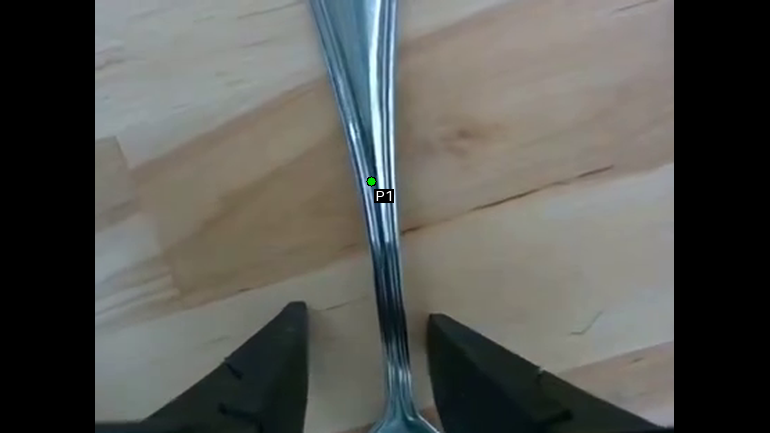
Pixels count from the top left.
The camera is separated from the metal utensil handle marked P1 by 9.9 centimeters.
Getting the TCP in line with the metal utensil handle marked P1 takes 0.1 centimeters to the left and 3.6 centimeters up.
